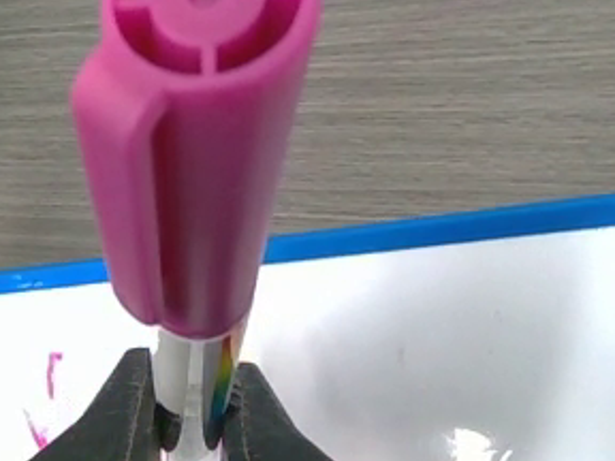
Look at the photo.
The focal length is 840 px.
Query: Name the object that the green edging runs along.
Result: The edging is blue, not green; it's on the whiteboard.
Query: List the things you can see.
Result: A pink-capped marker, a whiteboard with a blue edge and pink marks, dark gripper fingers and a grey-brown wood-grain surface are in view.
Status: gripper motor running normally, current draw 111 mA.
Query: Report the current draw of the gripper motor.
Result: The gripper motor is drawing 111 mA.
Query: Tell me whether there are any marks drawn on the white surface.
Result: Yes, there are.
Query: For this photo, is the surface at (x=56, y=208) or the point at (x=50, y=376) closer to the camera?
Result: the point at (x=50, y=376)
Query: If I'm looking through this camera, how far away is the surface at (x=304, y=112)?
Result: 35.2cm
